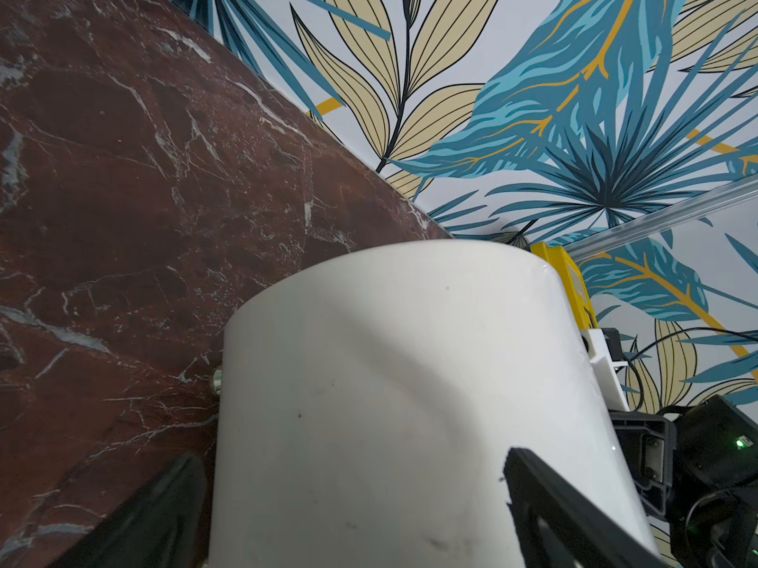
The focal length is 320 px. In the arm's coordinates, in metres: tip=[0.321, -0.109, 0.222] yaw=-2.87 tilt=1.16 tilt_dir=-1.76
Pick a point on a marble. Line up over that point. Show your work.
Marble: at (119, 186)
Where the gripper would land: (229, 463)
Offset right in the picture ≈ -0.072 m
Offset up in the picture ≈ 0.193 m
Picture right, in the arm's axes = (cos(yaw), sin(yaw)) = (cos(-2.87), sin(-2.87)) = (-0.963, -0.268)
Picture up, in the arm's axes = (-sin(yaw), cos(yaw)) = (0.268, -0.963)
Move = offset right * picture right + offset up * picture up = -0.072 * (-0.963, -0.268) + 0.193 * (0.268, -0.963) = (0.121, -0.167) m
New position = tip + move = (0.321, -0.109) + (0.121, -0.167) = (0.442, -0.276) m
Length of the move = sqrt(0.121^2 + (-0.167)^2) = 0.206 m
Lined up before moving (within 0.02 m)? 0.206 >= 0.02, so no
